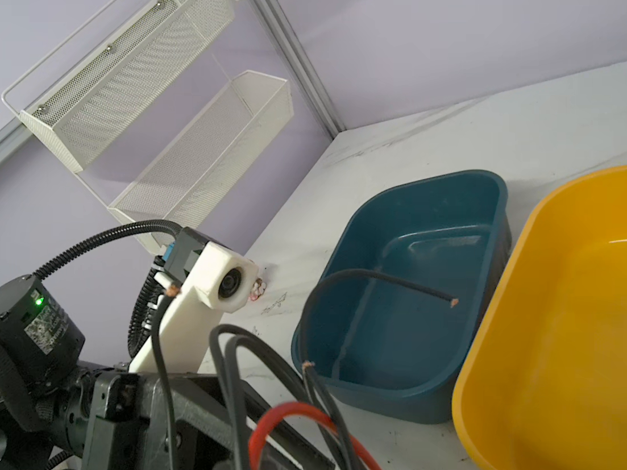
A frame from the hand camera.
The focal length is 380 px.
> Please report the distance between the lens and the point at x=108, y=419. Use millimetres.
163 millimetres
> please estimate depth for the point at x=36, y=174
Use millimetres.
519 millimetres
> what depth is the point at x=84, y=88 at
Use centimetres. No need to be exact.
55 centimetres
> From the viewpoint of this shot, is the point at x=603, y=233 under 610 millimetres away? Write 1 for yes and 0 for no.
1
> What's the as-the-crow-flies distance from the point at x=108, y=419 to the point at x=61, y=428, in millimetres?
74 millimetres
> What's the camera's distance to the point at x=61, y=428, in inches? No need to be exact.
8 inches
